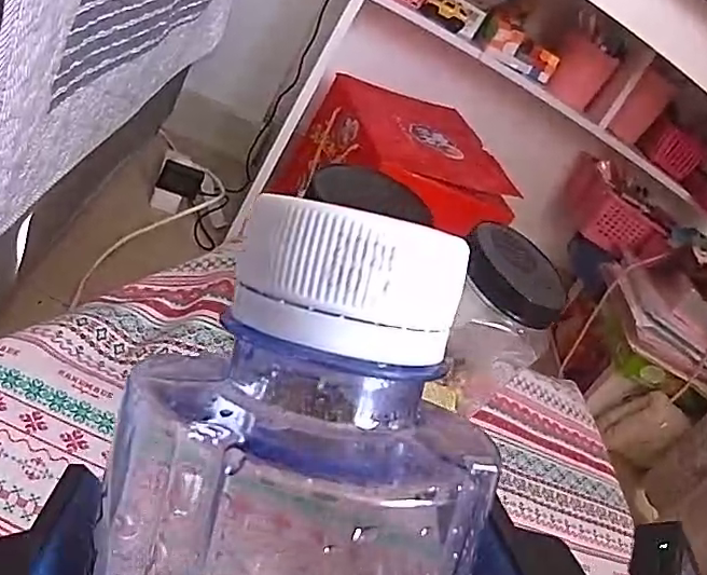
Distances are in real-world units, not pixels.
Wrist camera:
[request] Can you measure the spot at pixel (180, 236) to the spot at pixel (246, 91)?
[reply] Around 38.8 cm
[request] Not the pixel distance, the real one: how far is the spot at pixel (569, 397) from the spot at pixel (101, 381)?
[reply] Around 51.3 cm
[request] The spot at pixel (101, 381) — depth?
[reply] Around 42.6 cm
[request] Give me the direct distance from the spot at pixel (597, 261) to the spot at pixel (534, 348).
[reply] Around 87.9 cm
